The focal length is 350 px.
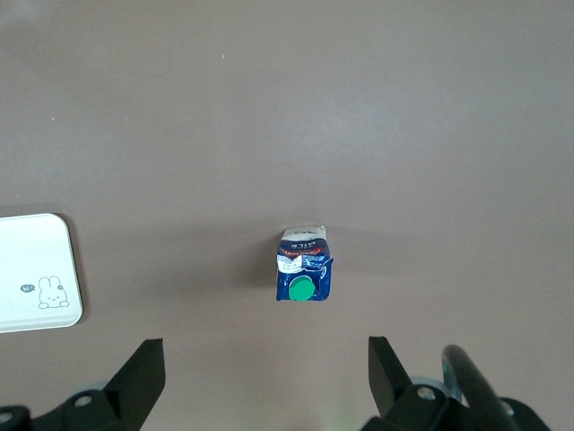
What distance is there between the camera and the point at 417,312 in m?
0.66

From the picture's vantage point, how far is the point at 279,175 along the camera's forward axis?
625 mm

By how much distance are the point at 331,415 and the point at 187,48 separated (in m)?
0.74

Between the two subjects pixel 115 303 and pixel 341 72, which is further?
pixel 115 303

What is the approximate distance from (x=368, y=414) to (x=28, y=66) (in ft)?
2.98

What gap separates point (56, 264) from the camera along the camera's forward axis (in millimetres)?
648

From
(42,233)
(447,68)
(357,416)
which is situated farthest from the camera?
(357,416)

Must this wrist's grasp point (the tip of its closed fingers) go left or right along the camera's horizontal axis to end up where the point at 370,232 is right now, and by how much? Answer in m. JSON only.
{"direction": "right", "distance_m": 0.161}

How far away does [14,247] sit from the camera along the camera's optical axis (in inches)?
25.31

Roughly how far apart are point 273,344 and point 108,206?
404mm

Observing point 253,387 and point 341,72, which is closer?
point 341,72

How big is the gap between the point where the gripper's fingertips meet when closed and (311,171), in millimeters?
483

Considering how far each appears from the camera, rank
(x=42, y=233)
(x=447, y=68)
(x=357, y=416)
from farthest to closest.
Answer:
(x=357, y=416), (x=42, y=233), (x=447, y=68)

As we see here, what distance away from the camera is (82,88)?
23.94 inches

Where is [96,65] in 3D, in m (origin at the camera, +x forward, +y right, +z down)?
(0.602, -0.337, -0.264)

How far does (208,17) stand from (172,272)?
458 mm

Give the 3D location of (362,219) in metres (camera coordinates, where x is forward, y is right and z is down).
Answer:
(0.634, 0.134, 0.005)

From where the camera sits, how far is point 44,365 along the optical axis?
0.69 m

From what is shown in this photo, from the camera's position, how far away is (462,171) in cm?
61.7

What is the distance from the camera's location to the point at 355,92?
0.60 meters

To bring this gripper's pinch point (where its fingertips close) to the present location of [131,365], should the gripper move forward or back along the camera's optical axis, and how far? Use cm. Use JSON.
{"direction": "back", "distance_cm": 3.1}

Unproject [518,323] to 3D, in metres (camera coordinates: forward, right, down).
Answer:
(0.659, 0.440, 0.204)

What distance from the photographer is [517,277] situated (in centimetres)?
64.5

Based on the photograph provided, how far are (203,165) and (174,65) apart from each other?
0.587 feet

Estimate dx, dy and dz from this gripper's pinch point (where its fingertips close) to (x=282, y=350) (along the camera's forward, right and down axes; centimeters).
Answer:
(51.2, -0.1, 20.1)

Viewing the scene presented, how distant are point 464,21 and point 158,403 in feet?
2.99
